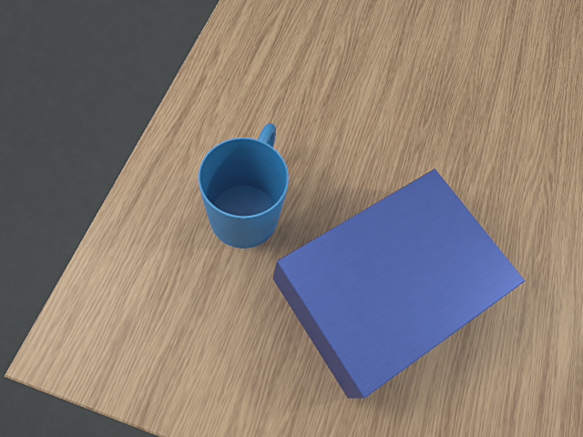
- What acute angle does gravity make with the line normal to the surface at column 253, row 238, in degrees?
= 88
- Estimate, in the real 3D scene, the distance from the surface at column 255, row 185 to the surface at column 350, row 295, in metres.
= 0.160
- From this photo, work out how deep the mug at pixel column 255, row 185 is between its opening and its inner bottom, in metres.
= 0.087
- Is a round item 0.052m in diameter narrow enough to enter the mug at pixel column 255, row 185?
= yes
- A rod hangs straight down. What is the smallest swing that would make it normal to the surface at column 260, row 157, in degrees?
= 89
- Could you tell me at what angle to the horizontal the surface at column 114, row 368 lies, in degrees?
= 0
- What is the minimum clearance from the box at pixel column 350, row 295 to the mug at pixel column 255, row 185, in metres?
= 0.034
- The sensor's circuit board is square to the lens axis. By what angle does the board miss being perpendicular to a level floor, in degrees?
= 68
